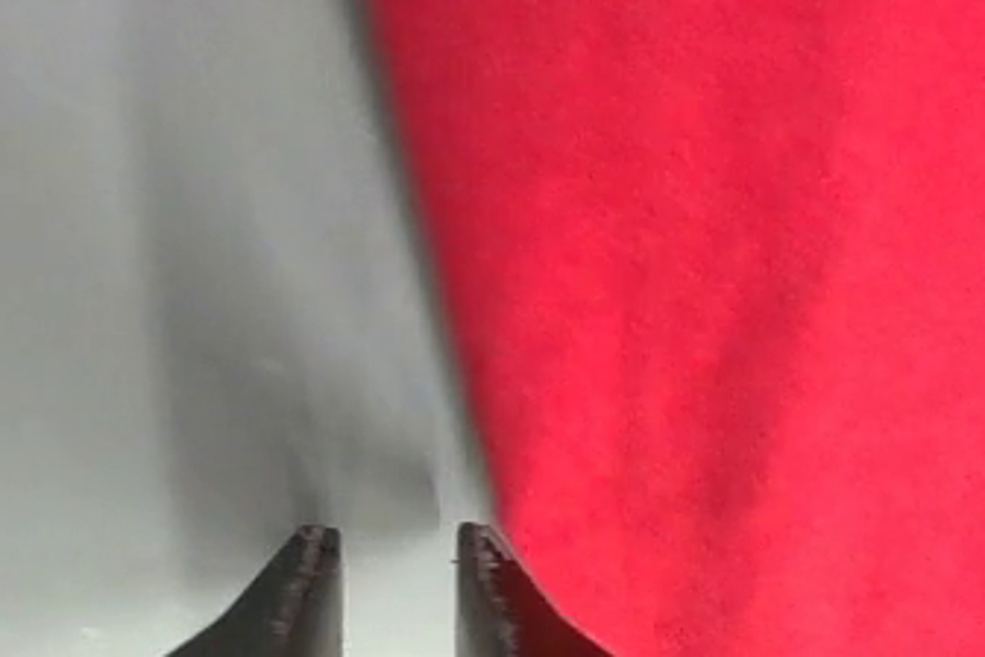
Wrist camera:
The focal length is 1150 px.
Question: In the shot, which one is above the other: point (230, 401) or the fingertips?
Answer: point (230, 401)

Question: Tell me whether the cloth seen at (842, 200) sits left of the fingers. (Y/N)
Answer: N

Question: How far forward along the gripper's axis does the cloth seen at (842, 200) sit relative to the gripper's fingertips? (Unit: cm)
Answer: 3.1 cm

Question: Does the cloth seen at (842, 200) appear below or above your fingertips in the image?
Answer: above

